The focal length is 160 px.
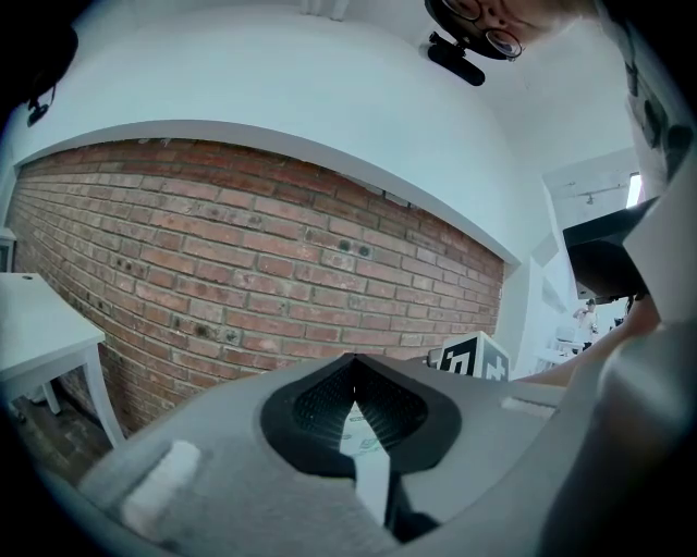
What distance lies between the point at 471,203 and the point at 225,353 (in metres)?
1.007

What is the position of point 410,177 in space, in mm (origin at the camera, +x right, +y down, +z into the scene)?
(183, -300, 440)

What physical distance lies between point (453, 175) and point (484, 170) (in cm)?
33.1

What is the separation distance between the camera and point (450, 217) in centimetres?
56.2

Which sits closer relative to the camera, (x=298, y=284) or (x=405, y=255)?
(x=298, y=284)

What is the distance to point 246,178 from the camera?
415 mm

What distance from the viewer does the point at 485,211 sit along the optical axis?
580 mm

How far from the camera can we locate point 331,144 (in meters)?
0.362

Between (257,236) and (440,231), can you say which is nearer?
(257,236)

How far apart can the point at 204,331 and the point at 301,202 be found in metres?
0.484

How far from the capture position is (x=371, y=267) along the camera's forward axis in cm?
54.8

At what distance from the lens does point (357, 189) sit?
534 millimetres

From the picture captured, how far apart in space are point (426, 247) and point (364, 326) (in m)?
0.402

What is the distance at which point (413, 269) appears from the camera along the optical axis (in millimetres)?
606

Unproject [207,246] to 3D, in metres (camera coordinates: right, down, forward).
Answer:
(-0.408, -0.086, 0.381)

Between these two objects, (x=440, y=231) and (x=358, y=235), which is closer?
(x=358, y=235)

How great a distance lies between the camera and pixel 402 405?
2.47 inches

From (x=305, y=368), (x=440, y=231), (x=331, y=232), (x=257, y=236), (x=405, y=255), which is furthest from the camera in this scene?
(x=440, y=231)

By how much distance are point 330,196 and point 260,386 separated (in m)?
0.540

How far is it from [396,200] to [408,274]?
0.286 m

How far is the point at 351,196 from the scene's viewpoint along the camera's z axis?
1.725ft

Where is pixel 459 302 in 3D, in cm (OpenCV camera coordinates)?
(52.2, 12.9, 69.8)

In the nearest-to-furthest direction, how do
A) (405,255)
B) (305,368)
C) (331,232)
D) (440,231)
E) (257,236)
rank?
(305,368) < (257,236) < (331,232) < (405,255) < (440,231)
